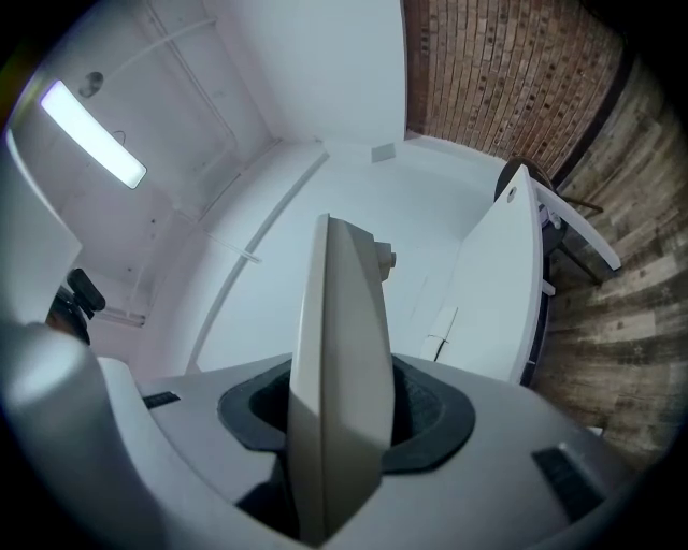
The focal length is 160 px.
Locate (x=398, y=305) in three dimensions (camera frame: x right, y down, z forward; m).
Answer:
(0.289, 0.184, 0.880)

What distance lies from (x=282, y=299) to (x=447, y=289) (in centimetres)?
103.6

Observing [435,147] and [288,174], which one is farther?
[288,174]

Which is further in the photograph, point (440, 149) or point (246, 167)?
point (246, 167)

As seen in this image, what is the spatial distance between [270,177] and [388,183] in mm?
1175

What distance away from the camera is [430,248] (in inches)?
37.39

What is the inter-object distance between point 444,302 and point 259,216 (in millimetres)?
1527

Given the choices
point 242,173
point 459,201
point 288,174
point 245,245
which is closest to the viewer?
point 459,201

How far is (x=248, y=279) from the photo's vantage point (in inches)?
45.06

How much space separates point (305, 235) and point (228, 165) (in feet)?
4.90

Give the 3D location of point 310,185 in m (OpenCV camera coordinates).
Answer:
(-0.340, -0.809, 1.368)

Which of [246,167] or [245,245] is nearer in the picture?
[245,245]

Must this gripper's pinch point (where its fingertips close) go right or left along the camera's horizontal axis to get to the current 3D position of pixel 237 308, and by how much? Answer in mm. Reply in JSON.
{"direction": "left", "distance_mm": 829}

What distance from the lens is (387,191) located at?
116.9 centimetres

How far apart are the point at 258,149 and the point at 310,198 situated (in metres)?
1.26

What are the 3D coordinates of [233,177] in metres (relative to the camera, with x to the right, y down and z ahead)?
(-1.387, -1.169, 1.579)

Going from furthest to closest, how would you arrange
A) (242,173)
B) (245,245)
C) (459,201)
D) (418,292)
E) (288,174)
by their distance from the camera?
(242,173) > (288,174) > (245,245) > (459,201) > (418,292)

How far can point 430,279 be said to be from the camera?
889 mm

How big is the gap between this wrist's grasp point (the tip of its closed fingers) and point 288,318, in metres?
0.97

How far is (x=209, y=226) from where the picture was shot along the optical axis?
1392 millimetres

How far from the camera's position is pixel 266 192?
53.50 inches

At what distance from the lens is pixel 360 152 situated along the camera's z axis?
4.142ft

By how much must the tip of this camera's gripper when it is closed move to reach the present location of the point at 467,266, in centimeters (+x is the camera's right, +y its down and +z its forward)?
(62.4, -8.4, 61.6)

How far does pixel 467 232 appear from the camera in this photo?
3.058 feet

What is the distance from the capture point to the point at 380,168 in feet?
4.21

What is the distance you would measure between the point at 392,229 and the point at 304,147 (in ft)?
4.77

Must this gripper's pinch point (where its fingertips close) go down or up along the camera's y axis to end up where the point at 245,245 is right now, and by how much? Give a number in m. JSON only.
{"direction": "up", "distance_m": 0.278}
